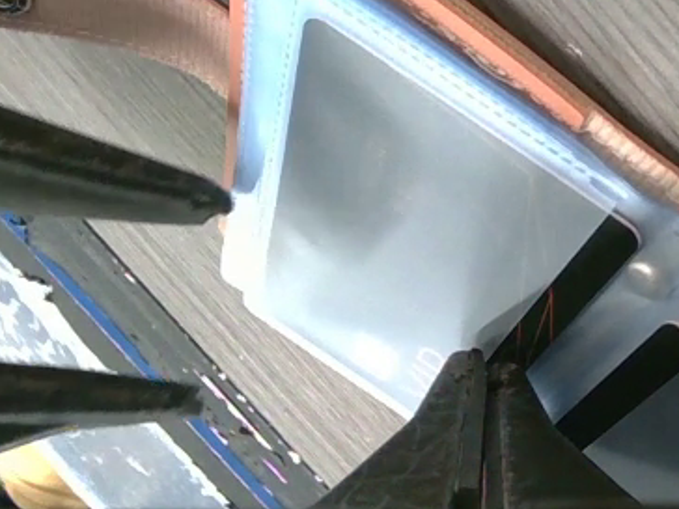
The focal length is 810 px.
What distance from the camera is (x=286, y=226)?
15.5 cm

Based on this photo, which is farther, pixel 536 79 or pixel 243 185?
pixel 243 185

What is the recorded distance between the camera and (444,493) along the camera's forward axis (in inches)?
3.26

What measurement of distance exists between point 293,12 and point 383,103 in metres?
0.02

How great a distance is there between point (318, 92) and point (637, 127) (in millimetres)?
48

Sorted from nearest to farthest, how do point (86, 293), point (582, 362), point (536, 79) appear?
point (536, 79)
point (582, 362)
point (86, 293)

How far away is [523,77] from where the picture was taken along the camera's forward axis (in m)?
0.10

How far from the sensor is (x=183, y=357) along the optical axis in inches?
11.73

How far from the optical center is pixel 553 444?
96 mm

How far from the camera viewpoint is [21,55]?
0.24m

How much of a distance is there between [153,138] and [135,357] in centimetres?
14.8

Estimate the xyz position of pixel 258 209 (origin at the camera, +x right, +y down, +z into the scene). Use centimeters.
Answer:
(-1.4, -0.8, 15.6)

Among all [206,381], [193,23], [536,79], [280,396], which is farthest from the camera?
[206,381]

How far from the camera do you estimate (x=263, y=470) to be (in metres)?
0.32

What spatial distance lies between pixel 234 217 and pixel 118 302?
16.1cm

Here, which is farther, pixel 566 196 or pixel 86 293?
pixel 86 293

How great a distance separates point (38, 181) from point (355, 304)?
0.06 meters

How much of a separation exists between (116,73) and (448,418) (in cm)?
13.0

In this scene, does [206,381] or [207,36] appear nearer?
[207,36]

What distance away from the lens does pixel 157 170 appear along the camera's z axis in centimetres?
15.0

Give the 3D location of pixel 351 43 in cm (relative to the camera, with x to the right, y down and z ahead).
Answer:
(0.2, -2.9, 11.2)

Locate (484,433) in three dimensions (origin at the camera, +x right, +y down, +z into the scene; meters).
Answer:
(0.019, 0.024, 0.105)

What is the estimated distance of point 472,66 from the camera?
0.10 meters
